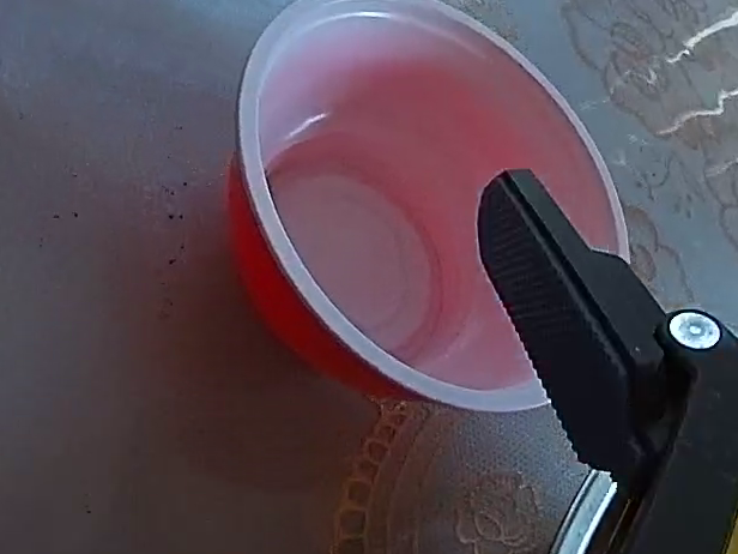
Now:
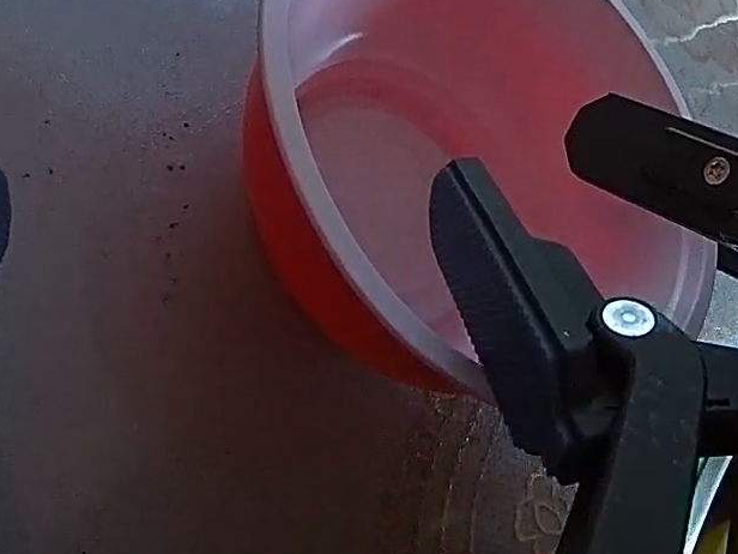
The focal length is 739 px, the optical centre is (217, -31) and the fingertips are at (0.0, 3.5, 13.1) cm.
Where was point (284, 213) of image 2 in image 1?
[257, 258]
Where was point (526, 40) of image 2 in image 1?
[477, 125]
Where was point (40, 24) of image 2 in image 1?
[64, 91]
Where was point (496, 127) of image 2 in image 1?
[450, 197]
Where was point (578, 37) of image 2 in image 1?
[524, 126]
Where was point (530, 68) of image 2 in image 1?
[480, 150]
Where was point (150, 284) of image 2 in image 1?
[150, 308]
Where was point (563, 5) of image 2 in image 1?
[510, 98]
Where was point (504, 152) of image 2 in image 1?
[456, 218]
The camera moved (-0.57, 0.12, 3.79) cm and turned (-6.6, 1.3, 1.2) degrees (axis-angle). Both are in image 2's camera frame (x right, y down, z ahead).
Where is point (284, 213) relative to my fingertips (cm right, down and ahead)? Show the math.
Match in image 1: (257, 258)
Lens distortion: too large to triangulate
Depth ≈ 11.0 cm
Right of the camera ≈ 1.0 cm
Down from the camera ≈ 3.8 cm
From the fingertips = (right, down, depth) − fingertips = (1.0, 3.8, 11.0) − (0.0, 3.5, 13.1) = (1.0, 0.3, -2.1) cm
Between the fingers? yes
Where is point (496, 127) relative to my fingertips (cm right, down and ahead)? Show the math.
Match in image 1: (450, 197)
Lens distortion: large, but it mostly cancels out here
Corrected for the turn = (450, 197) rotated by (6.6, -1.3, -1.2) degrees = (429, 101)
Parallax in x = 429 − 496 = -67 px
Pixels from centre = 429 − 217 = 212 px
Depth = (focal length × move right − pixels from centre × move ahead) / parallax = (739 × (-0.57) − 212 × 3.79) / (-67) = (-421.23 − 803.48) / (-67) = -1224.71 / (-67) = 18.3 cm
Right of the camera ≈ 7.4 cm
Down from the camera ≈ 4.2 cm
From the fingertips = (right, down, depth) − fingertips = (7.4, 4.2, 18.3) − (0.0, 3.5, 13.1) = (7.4, 0.7, 5.2) cm
Between the fingers? no
